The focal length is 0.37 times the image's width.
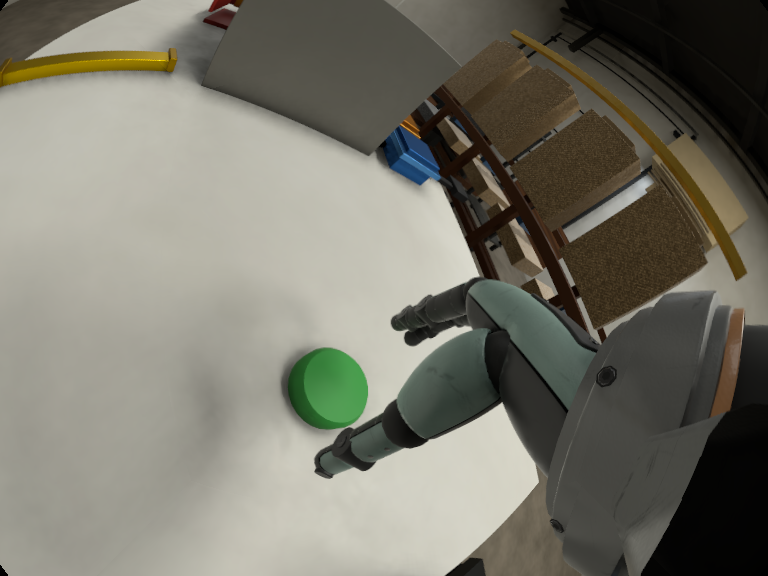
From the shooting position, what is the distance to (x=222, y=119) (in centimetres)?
26.5

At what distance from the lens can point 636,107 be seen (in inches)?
96.61

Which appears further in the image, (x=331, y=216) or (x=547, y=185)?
(x=547, y=185)

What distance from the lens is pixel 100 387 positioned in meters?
0.10

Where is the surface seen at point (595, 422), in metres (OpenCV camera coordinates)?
(0.033, 0.021, 0.033)

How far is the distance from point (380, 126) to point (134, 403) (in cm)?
45.8

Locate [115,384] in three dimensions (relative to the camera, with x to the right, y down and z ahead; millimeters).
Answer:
(-162, 58, 110)

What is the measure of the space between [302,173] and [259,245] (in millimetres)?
133

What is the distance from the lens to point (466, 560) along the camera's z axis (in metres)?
0.92

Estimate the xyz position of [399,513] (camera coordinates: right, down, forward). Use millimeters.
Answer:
(13, 195, 193)

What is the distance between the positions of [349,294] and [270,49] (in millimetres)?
327

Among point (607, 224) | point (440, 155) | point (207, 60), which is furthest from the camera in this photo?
point (440, 155)

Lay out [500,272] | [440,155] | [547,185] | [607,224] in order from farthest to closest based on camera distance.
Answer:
[440,155] → [500,272] → [547,185] → [607,224]

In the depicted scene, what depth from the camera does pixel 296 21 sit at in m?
0.23

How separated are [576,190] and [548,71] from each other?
79.7cm

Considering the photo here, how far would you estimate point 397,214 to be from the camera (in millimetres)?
422

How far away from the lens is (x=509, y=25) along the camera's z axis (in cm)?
347.5

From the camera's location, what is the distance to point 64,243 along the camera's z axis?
10.8 centimetres

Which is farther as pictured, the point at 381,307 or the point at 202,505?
the point at 381,307

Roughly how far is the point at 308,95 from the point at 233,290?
0.991ft

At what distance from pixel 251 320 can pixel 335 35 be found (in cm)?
34.8

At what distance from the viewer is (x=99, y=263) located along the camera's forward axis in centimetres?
12.7

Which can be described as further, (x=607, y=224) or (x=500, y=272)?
(x=500, y=272)
